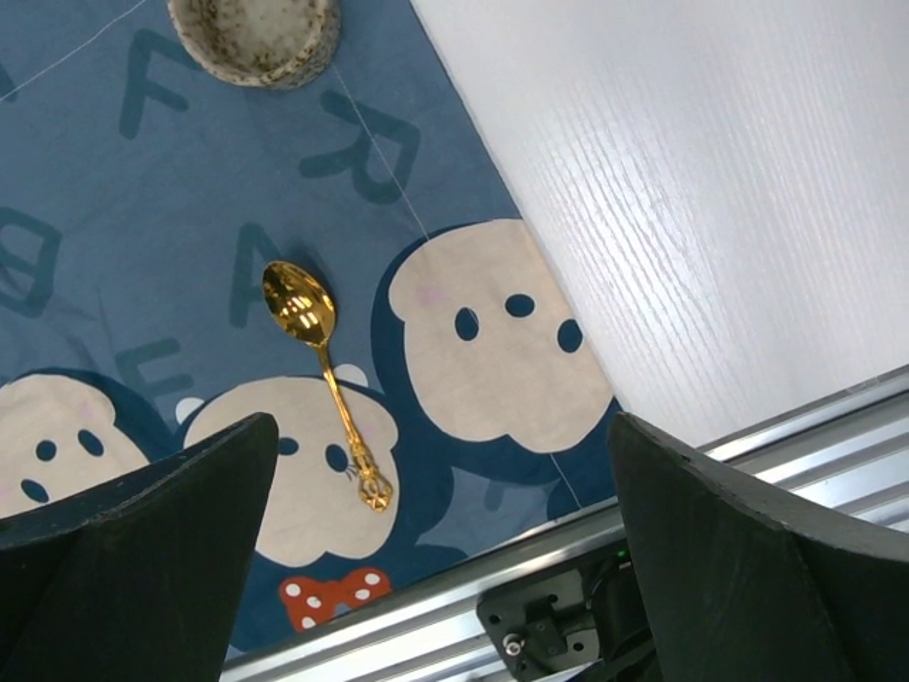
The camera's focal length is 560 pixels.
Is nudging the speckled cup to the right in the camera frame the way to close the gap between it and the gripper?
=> yes
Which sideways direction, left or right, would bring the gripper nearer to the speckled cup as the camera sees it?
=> left
